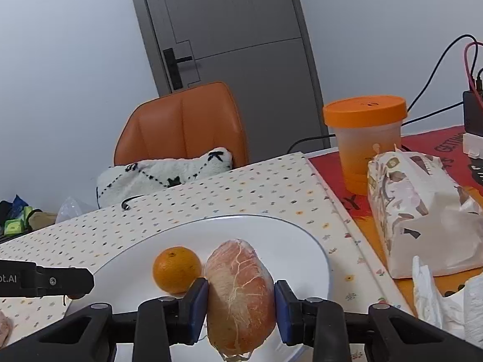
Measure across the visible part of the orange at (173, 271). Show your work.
Physical size ≈ 4.2 cm
Opposite edges: (159, 287), (193, 251)
Apparent size = √((193 - 159)² + (287 - 251)²) = 50 px
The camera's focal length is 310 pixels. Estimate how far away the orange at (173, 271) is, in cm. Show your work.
Depth = focal length · physical size / apparent size = 310 · 4.2 / 50 = 26.0 cm
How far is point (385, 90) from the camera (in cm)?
97.7
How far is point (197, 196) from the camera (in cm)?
46.8
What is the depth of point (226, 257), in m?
0.149
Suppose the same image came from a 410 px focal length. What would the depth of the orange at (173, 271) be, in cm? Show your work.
Depth = focal length · physical size / apparent size = 410 · 4.2 / 50 = 34.4 cm
